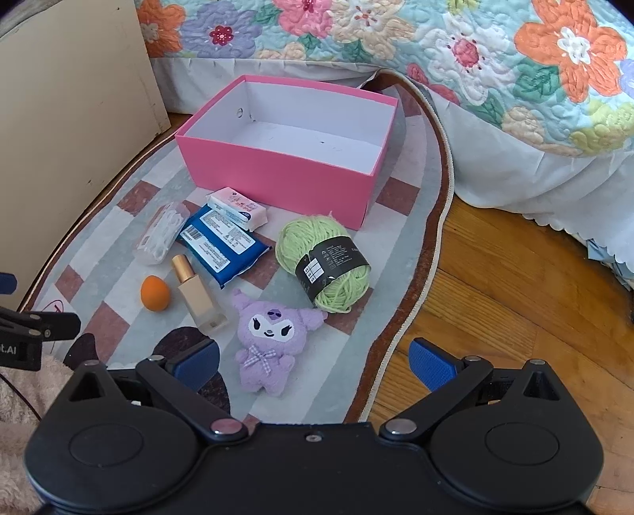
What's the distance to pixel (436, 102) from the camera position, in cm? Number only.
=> 36.5
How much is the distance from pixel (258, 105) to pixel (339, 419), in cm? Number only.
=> 53.1
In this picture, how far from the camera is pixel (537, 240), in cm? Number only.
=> 41.6
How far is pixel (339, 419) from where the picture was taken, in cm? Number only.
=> 29.1
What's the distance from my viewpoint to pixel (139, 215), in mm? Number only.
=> 413
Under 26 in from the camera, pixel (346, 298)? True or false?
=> true
